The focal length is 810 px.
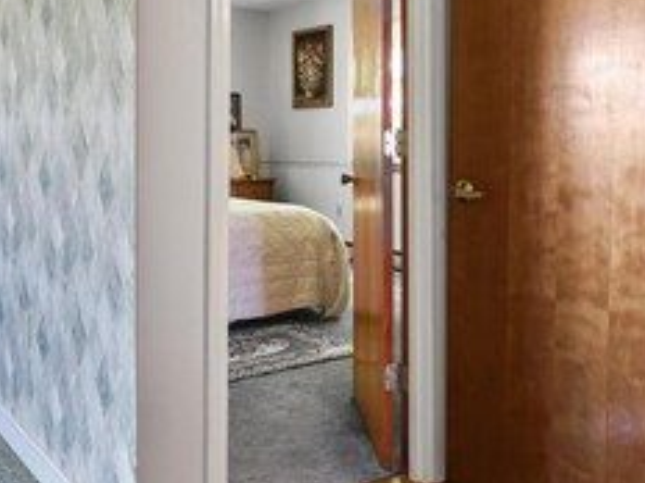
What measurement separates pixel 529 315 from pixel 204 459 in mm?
963

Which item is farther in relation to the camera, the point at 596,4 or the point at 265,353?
the point at 265,353

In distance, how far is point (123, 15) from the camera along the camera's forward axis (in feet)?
6.42

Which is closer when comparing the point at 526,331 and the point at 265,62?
the point at 526,331

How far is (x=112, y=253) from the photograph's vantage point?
82.3 inches

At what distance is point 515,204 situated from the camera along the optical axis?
233cm

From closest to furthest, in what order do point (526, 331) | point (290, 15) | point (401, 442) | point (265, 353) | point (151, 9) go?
point (151, 9), point (526, 331), point (401, 442), point (265, 353), point (290, 15)

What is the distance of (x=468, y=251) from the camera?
8.18 ft

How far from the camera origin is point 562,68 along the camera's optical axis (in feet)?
7.10

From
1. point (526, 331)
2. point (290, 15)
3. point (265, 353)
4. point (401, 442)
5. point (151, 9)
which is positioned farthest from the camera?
point (290, 15)

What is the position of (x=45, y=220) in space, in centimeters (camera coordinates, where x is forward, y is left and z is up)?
(256, 88, 7)

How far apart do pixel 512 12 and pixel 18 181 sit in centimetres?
176

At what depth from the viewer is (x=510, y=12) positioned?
2.28m

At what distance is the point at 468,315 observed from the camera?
251 cm

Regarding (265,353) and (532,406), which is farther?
(265,353)

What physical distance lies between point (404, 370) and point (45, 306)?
1160 millimetres

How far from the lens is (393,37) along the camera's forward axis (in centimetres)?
256

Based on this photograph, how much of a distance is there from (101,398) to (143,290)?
1.28ft

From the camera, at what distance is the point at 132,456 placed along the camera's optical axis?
2.05 metres

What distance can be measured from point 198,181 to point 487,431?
3.78 feet

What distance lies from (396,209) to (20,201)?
1.30m

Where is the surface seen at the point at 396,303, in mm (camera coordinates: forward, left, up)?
(2661, -231, -190)

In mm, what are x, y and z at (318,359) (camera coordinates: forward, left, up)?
(3908, 28, -537)
